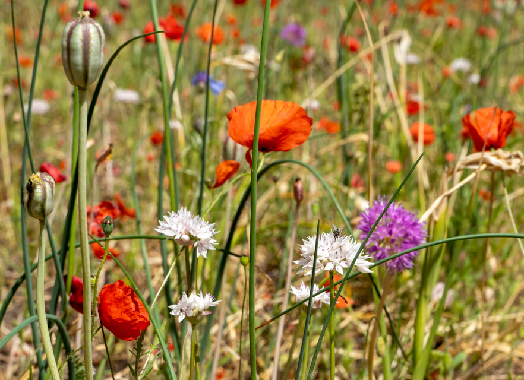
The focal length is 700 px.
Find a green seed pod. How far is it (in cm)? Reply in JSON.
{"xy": [82, 50], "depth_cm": 28.2}
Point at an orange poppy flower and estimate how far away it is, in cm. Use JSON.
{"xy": [272, 126], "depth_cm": 35.3}
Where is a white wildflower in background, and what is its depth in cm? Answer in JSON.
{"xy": [332, 254], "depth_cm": 32.4}
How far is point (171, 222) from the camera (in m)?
0.319
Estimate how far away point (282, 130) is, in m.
0.354
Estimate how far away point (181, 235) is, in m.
0.316
